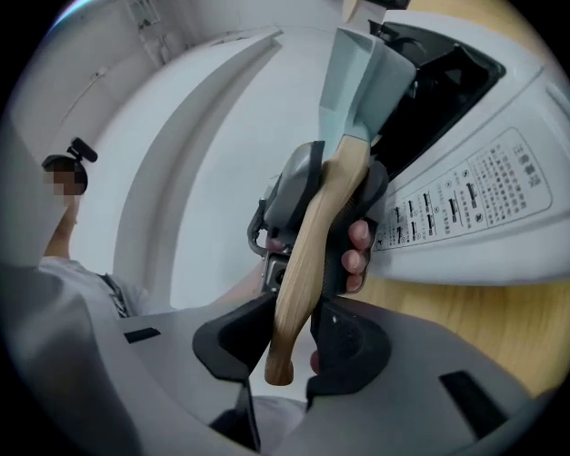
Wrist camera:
Compute the norm of the vector from the surface at (176, 308) to the surface at (286, 320).
Answer:
0.550 m.
Can you measure the surface at (225, 211) to the surface at (210, 160)?
Answer:
0.251 m.
i need the depth for the surface at (226, 130)
Answer:
0.533 m.
camera to the surface at (258, 164) distance pls
Answer:
0.484 m.
Depth-wise, which is further back, the surface at (286, 320) or the surface at (176, 308)?
Answer:
The surface at (176, 308).
